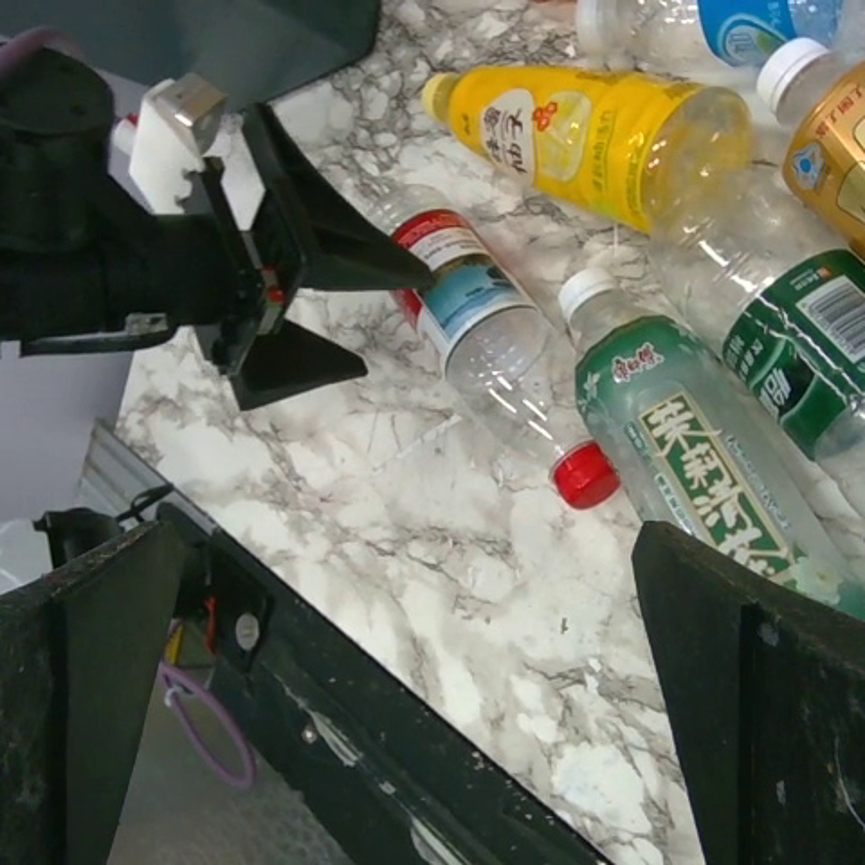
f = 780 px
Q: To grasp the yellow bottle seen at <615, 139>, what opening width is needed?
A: 0.059 m
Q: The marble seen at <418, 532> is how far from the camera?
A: 0.503 m
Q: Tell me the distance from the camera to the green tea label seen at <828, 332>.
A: 0.282 m
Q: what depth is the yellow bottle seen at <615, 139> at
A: 0.344 m
